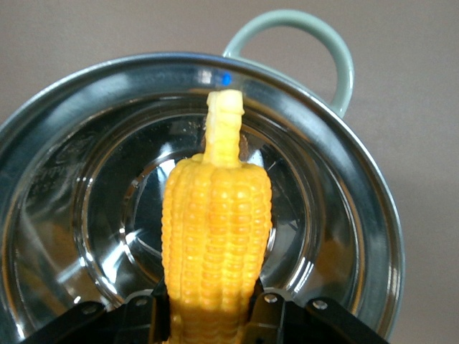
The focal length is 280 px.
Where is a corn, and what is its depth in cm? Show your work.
Pixel: (218, 236)
Endpoints: (162, 216), (271, 216)
Span in pixels = 271 - 162 = 109 px
Real span: about 4.7 cm
Distance = focal length * real span / span in pixels = 280 * 4.7 / 109 = 12.1 cm
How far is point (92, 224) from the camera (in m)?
0.20
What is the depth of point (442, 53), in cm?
25.2
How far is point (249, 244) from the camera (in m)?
0.12
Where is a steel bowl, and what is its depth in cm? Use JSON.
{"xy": [345, 236], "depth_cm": 17.5}
